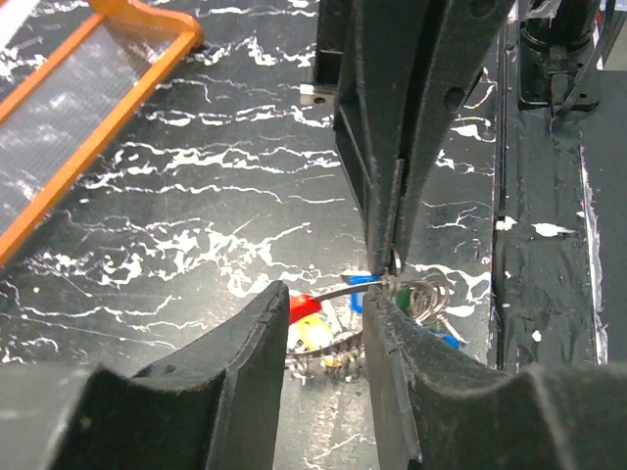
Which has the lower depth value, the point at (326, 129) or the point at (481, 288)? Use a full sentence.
Looking at the point at (326, 129) and the point at (481, 288), the camera sits closer to the point at (481, 288).

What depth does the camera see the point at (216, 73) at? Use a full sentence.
The point at (216, 73) lies at roughly 51.7 cm from the camera.

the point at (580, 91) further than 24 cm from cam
yes

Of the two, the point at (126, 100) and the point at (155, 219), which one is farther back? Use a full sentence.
Of the point at (126, 100) and the point at (155, 219), the one with the larger depth is the point at (126, 100).

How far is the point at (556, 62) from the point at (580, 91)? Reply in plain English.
Straight-line distance, the point at (556, 62) to the point at (580, 91): 4.1 cm.

